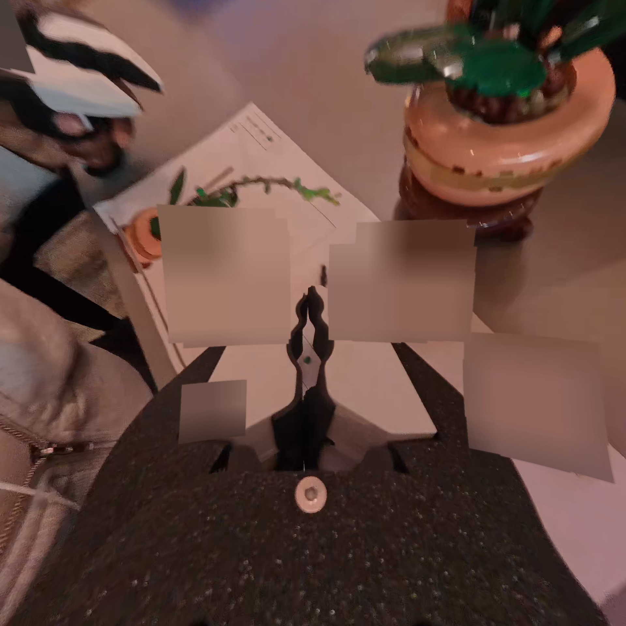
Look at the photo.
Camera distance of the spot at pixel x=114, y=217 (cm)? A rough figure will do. 25
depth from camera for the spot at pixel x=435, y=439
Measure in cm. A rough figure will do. 6
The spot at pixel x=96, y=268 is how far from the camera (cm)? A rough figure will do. 123
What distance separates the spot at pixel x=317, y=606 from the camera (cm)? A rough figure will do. 4
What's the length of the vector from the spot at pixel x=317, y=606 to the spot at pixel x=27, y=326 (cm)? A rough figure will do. 26
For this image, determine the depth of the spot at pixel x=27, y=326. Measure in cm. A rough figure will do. 19
